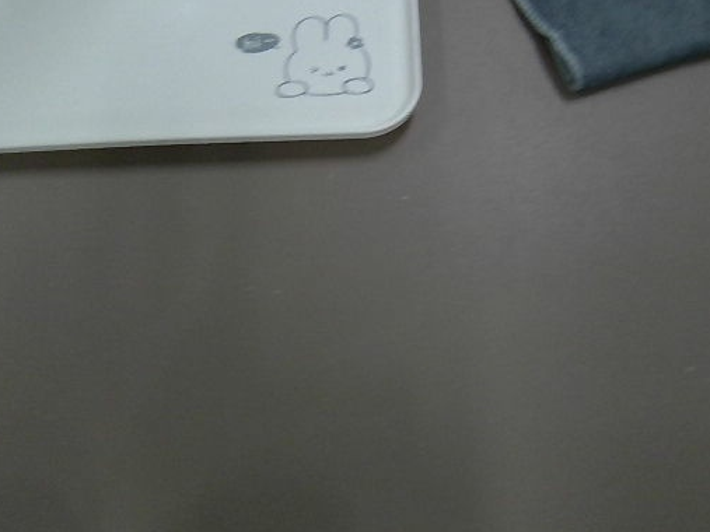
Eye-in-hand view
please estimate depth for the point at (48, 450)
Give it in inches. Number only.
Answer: 13.1
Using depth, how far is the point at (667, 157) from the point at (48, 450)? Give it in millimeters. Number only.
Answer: 371
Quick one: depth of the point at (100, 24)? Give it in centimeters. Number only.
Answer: 42.8
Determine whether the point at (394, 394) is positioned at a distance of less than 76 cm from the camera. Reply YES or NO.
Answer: YES.
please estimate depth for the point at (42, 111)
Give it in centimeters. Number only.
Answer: 40.5
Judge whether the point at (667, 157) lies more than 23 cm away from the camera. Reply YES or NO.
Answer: YES.
